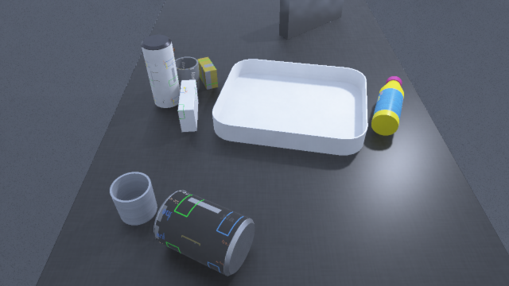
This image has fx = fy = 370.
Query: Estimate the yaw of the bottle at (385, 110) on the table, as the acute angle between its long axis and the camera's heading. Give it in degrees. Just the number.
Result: 22
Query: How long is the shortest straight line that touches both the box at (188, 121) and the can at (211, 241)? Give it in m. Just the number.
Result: 0.185
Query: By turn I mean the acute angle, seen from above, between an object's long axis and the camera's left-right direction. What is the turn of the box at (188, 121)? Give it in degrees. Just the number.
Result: 85
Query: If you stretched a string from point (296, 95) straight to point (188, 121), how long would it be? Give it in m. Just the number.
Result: 0.230
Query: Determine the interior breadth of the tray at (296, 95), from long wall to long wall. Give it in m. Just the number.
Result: 0.223
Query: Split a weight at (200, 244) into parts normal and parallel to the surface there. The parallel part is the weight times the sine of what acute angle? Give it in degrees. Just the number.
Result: 54
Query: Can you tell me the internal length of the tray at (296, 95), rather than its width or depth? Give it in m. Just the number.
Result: 0.267
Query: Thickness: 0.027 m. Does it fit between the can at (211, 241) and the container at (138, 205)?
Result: yes
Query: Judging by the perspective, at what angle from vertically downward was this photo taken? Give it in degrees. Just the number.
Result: 48
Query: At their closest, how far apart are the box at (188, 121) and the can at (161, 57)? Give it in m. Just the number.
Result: 0.006
